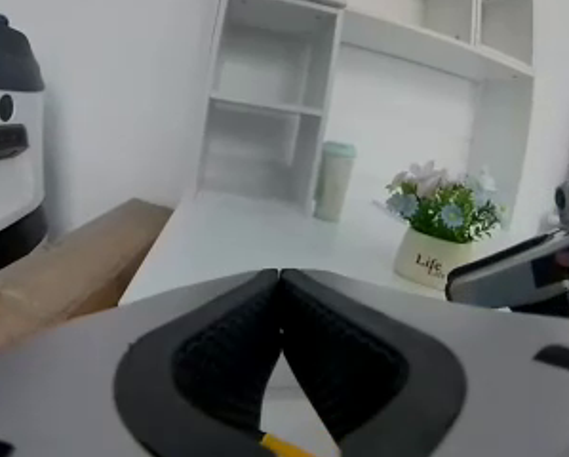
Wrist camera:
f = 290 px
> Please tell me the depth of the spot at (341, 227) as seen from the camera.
67.2 centimeters
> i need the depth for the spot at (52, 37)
60.2 centimeters
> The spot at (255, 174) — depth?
86.4 centimeters
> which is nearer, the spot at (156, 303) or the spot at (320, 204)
the spot at (156, 303)
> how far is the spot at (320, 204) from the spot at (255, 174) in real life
26.6 centimeters
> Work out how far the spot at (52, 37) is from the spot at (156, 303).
103.4 centimeters
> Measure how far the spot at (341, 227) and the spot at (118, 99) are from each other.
71.9 centimeters
